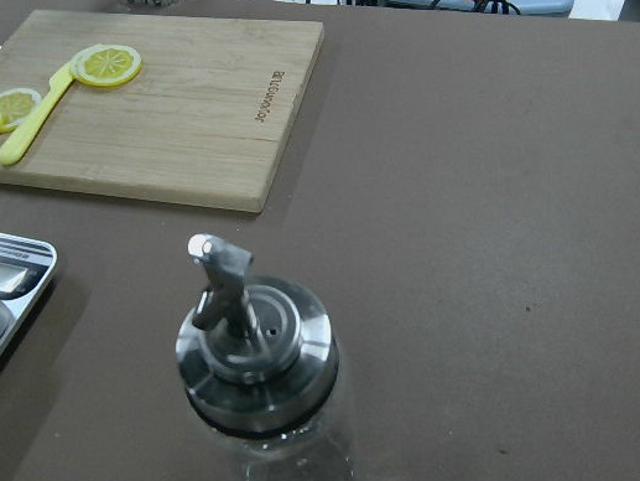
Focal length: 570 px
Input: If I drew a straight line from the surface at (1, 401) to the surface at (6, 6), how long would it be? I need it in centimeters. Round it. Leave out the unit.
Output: 52
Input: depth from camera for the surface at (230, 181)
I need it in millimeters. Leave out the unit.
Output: 437
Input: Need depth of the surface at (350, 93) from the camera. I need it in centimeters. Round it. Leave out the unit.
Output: 52
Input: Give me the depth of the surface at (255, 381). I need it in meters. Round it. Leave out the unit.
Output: 0.17
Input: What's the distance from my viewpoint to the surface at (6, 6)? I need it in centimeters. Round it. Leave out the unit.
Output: 66
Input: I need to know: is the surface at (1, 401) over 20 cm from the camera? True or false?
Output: True.
